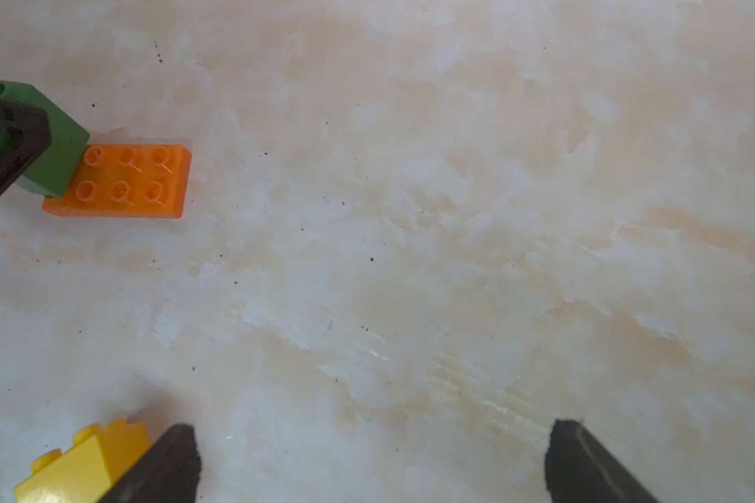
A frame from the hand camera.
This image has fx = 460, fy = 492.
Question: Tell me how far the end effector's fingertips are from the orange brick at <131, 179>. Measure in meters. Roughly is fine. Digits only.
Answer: 0.17

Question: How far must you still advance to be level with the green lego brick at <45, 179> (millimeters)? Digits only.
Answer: 116

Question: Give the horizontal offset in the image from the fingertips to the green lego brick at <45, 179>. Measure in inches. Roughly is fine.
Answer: left: 6

